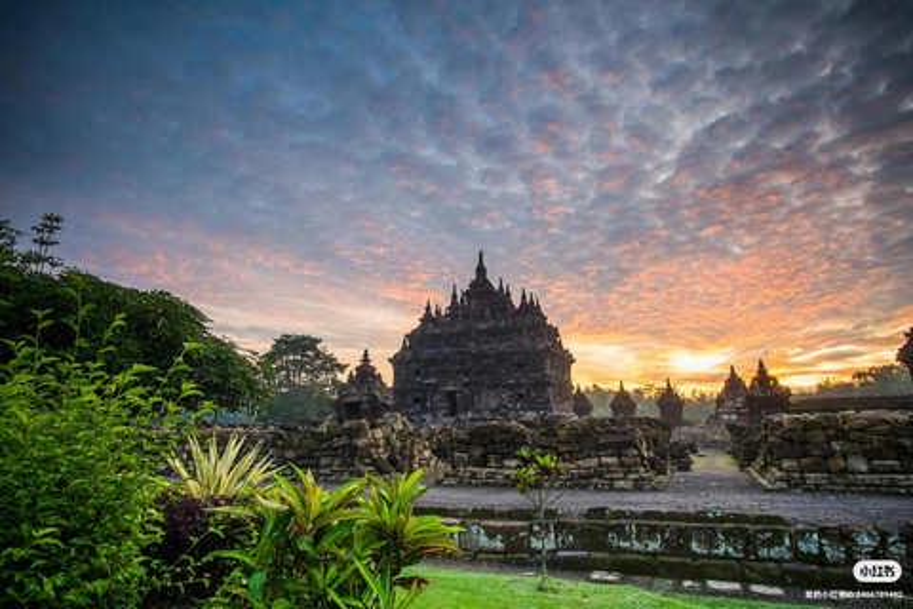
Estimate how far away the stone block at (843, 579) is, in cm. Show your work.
Edges: (823, 585), (860, 584)
Real size ≈ 33.4 cm
Apparent size = √((860 - 823)² + (585 - 584)²) = 37 px
Focal length ≈ 430 px
Distance = focal length × real size / apparent size = 430 × 33.4 / 37 = 388.2 cm
